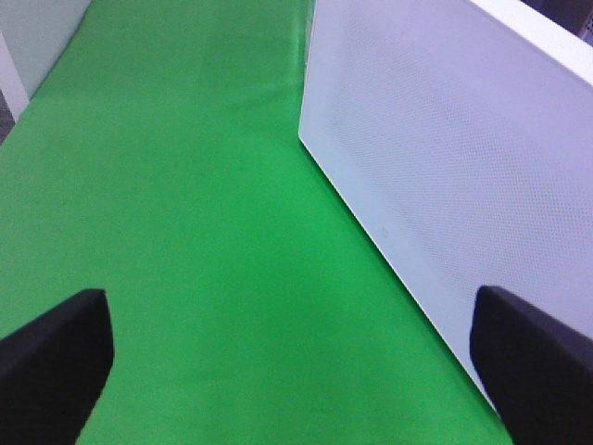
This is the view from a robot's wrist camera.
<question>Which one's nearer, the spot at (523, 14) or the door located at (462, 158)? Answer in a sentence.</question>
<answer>Comparing the spot at (523, 14) with the door located at (462, 158), the nearer to the camera is the spot at (523, 14).</answer>
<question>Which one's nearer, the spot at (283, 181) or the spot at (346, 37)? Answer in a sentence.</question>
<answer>Comparing the spot at (283, 181) with the spot at (346, 37), the nearer to the camera is the spot at (346, 37).</answer>
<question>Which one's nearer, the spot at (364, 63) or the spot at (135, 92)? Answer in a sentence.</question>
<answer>Comparing the spot at (364, 63) with the spot at (135, 92), the nearer to the camera is the spot at (364, 63).</answer>
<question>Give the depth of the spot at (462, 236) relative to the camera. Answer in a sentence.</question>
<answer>The estimated depth of the spot at (462, 236) from the camera is 33.7 cm.</answer>
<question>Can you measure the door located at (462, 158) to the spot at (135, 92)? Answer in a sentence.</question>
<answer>The real-world distance between the door located at (462, 158) and the spot at (135, 92) is approximately 43.7 cm.</answer>
